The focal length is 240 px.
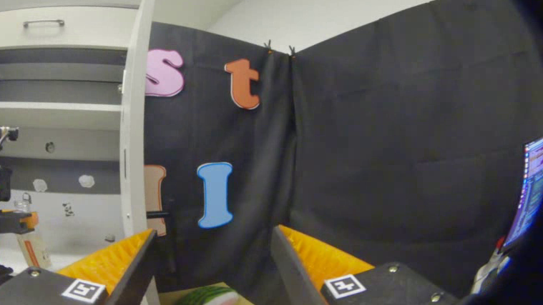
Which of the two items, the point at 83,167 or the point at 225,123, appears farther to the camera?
the point at 225,123

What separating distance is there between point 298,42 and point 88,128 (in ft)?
3.860

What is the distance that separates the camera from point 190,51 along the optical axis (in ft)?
2.728

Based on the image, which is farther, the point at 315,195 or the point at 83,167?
the point at 315,195

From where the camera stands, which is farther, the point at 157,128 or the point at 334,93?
the point at 334,93

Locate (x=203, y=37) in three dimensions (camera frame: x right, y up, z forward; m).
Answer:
(-0.282, 0.596, 0.887)

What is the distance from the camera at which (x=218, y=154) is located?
34.81 inches

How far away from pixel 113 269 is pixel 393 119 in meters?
0.919

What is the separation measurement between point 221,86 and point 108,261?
0.910 m

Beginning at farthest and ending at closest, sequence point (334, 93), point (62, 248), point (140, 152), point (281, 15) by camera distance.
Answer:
point (281, 15) > point (334, 93) > point (62, 248) > point (140, 152)

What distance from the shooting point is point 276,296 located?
92.4 centimetres

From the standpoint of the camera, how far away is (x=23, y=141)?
0.389m

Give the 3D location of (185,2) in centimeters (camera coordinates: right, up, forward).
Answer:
(-64.5, 146.5, 146.6)

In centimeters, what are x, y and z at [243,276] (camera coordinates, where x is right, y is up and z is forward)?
(-9.2, -67.5, 95.5)

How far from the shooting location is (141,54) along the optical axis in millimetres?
199

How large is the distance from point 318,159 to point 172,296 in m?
0.885

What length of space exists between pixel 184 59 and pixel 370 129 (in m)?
0.813

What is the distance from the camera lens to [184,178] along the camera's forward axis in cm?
79.5

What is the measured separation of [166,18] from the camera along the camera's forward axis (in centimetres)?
162.4

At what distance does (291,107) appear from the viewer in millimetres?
1107

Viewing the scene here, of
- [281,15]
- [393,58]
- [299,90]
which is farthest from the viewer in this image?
[281,15]

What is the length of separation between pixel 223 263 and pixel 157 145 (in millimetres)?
643

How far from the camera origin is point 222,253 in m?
0.887
